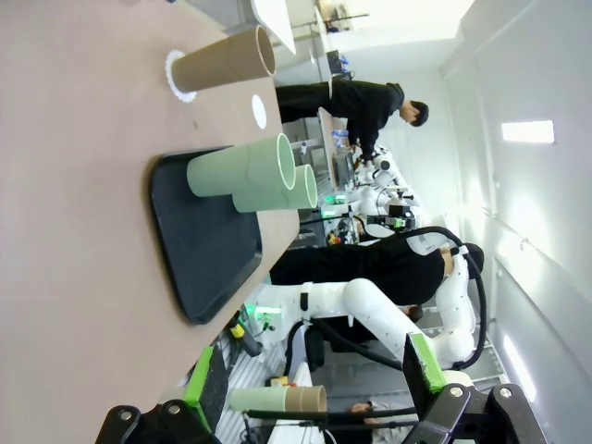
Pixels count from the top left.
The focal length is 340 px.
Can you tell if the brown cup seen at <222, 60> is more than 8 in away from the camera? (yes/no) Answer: Yes.
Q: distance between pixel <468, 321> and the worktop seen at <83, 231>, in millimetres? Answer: Roughly 1029 mm in a straight line.
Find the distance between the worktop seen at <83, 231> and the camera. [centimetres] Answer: Depth: 30.9 cm.
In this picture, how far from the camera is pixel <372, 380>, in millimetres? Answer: Pixel <372, 380> sits about 3769 mm away.
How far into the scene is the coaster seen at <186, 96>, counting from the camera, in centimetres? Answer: The depth is 53.4 cm.
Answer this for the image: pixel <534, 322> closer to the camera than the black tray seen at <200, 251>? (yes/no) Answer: No.
